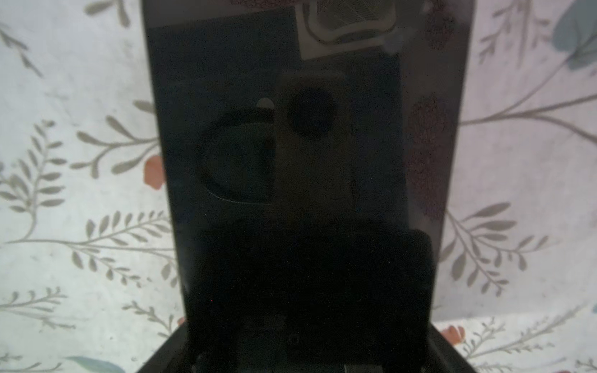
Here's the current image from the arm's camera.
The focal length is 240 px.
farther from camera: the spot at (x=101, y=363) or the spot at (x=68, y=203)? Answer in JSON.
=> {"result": "spot at (x=101, y=363)"}
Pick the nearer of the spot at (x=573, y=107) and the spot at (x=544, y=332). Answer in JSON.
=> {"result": "spot at (x=573, y=107)"}
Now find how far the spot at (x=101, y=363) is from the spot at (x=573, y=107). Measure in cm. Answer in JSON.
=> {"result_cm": 19.6}
